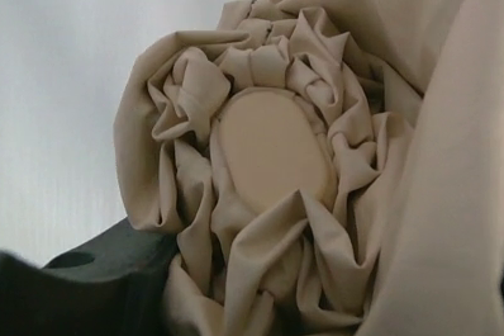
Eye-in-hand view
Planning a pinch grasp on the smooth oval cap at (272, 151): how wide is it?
1.6 centimeters
